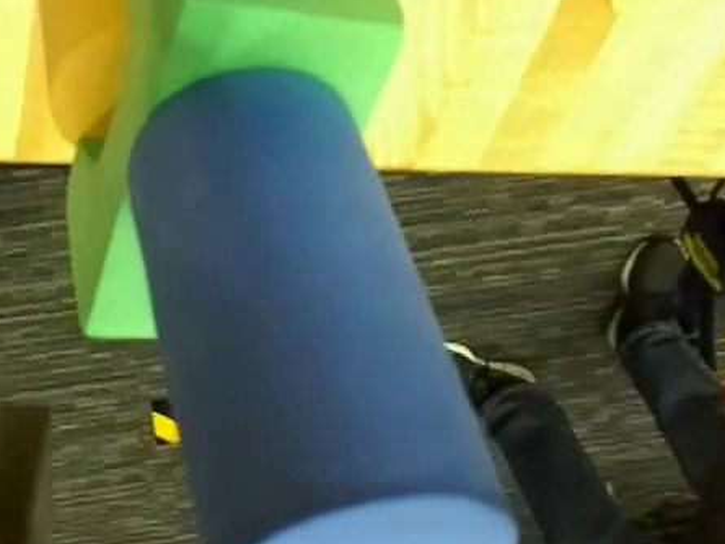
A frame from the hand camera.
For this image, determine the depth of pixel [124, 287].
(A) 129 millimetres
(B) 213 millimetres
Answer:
(B) 213 millimetres
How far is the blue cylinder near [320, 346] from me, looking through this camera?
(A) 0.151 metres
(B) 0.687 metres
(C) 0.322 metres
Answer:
(A) 0.151 metres
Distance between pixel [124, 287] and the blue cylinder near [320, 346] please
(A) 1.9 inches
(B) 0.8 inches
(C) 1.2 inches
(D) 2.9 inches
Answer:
(D) 2.9 inches
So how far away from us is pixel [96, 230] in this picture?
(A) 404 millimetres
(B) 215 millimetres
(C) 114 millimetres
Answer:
(B) 215 millimetres
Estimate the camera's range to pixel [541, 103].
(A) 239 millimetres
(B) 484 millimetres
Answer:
(B) 484 millimetres
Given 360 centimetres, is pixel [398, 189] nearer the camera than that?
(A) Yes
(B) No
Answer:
(A) Yes
